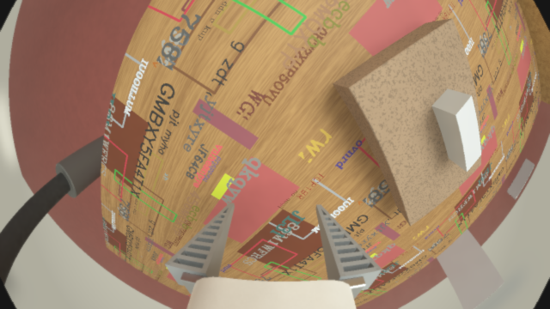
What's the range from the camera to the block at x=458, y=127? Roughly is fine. Approx. 10 centimeters.
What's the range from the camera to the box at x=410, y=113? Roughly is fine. Approx. 13 centimeters.
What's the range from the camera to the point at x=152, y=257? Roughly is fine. Approx. 32 centimeters.
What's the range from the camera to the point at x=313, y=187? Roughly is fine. Approx. 22 centimeters.
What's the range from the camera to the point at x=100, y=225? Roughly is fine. Approx. 139 centimeters.
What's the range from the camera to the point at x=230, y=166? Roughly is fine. Approx. 21 centimeters.
